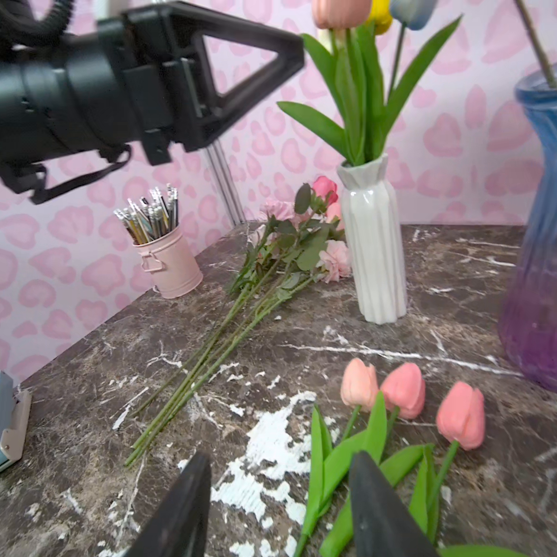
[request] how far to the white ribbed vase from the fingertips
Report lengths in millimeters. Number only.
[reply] 286
